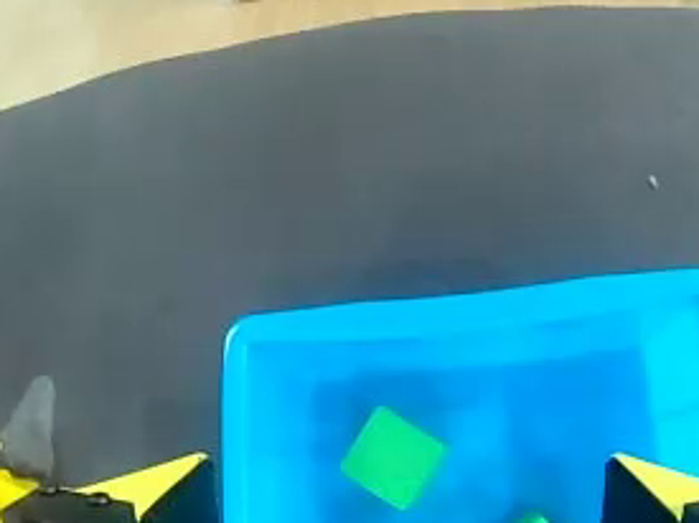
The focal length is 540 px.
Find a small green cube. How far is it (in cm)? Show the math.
Location: (392, 460)
Opposite edges: (357, 436), (428, 481)
Size in the image = √((428 - 357)² + (481 - 436)²) = 84 px
True size ≈ 3.2 cm
Depth = focal length × true size / size in the image = 540 × 3.2 / 84 = 20.6 cm
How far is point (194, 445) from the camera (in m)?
0.231
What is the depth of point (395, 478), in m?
0.195
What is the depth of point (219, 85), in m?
0.306
